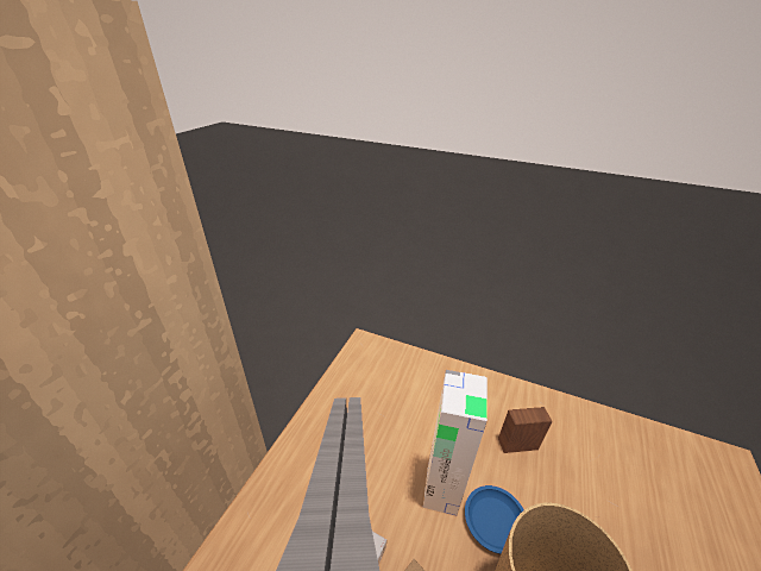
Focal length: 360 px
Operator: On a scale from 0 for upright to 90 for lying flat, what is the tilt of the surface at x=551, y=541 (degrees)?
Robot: 3
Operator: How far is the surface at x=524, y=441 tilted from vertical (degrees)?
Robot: 0
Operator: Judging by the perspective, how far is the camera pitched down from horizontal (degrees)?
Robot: 35
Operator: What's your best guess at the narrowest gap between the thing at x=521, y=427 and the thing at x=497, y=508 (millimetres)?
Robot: 49
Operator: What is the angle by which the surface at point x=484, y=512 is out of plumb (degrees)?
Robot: 90
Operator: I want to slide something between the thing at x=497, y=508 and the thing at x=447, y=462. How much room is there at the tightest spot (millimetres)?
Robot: 6
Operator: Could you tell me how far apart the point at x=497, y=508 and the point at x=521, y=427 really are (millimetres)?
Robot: 87
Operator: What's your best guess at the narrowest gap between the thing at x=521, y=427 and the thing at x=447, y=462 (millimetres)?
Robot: 64
